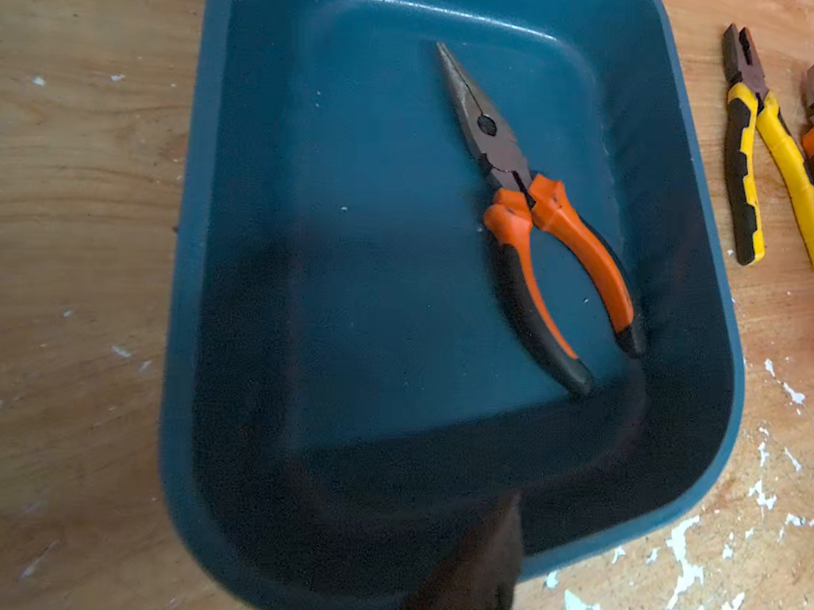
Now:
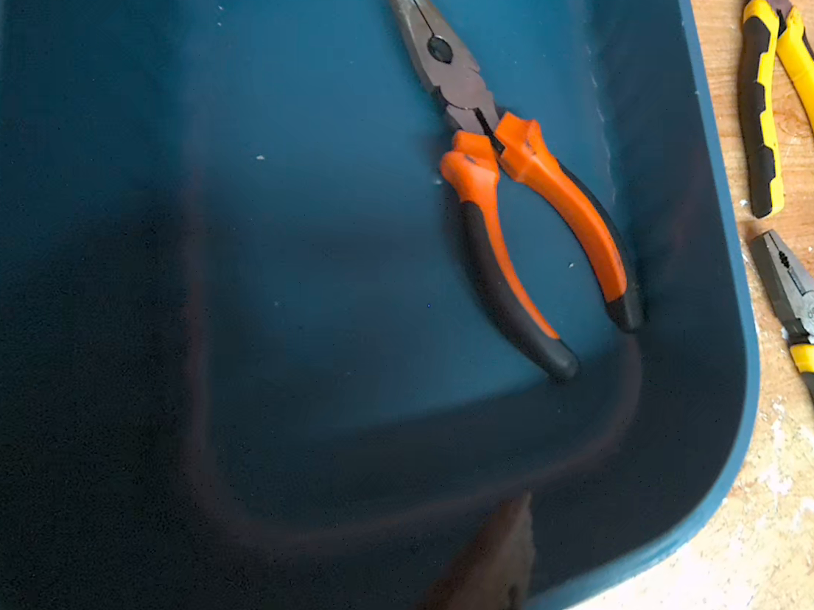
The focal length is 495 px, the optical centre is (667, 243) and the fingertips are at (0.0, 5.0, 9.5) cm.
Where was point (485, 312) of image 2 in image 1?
[516, 337]
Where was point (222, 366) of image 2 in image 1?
[310, 373]
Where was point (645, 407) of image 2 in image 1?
[647, 421]
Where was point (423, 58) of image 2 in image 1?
[473, 131]
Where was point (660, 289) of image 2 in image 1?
[661, 322]
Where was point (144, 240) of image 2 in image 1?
[262, 271]
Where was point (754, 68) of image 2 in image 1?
[738, 141]
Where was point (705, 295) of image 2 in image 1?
[699, 328]
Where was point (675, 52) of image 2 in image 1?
[674, 127]
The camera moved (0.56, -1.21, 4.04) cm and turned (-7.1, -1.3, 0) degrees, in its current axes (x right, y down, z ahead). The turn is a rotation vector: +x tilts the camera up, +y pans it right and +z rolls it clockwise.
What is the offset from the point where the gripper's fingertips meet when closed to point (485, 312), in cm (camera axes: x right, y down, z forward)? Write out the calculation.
In image 1: (516, 337)
Lens distortion: small
With the camera's turn undone = (516, 337) rotated by (7.1, 1.3, 0) degrees = (530, 274)
Disparity in x = 530 - 485 = 45 px
Pixels from centre = 530 - 667 = -137 px
Depth = (focal length * move right - pixels from centre * move ahead) / disparity = (495 * 0.56 - (-137) * 4.04) / 45 = (277.2 - (-553.48)) / 45 = 830.68 / 45 = 18.5 cm
Right of the camera ~ -6.8 cm
Down from the camera ~ 2.4 cm
Offset = (right, down, depth) - fingertips = (-6.8, 2.4, 18.5) - (0.0, 5.0, 9.5) = (-6.8, -2.6, 9.0) cm
Between the fingers? no
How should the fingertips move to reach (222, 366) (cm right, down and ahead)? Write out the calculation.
In image 1: (310, 373)
Lens distortion: small
With the camera's turn undone = (310, 373) rotated by (7.1, 1.3, 0) degrees = (335, 308)
Disparity in x = 335 - 222 = 113 px
Pixels from centre = 335 - 667 = -332 px
Depth = (focal length * move right - pixels from centre * move ahead) / disparity = (495 * 0.56 - (-332) * 4.04) / 113 = (277.2 - (-1341.28)) / 113 = 1618.48 / 113 = 14.3 cm
Right of the camera ~ -12.9 cm
Down from the camera ~ 3.4 cm
Offset = (right, down, depth) - fingertips = (-12.9, 3.4, 14.3) - (0.0, 5.0, 9.5) = (-12.9, -1.6, 4.8) cm
Between the fingers? no
